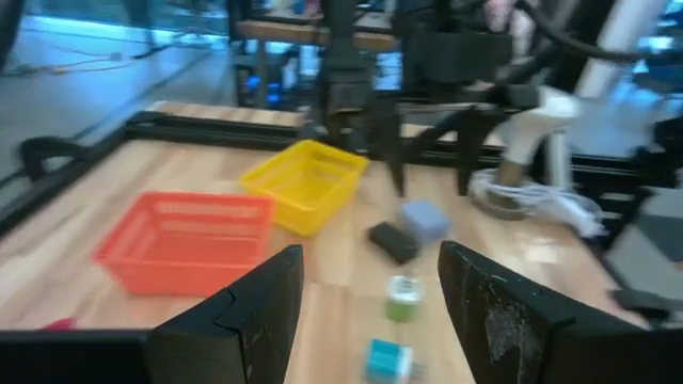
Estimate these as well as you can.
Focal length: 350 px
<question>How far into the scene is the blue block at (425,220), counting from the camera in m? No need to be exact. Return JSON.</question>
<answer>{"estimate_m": 0.44}</answer>
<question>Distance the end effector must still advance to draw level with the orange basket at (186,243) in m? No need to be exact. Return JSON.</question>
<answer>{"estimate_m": 0.27}</answer>
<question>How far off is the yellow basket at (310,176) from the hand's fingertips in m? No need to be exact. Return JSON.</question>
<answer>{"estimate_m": 0.45}</answer>
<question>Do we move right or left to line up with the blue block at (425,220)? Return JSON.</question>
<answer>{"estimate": "right"}</answer>
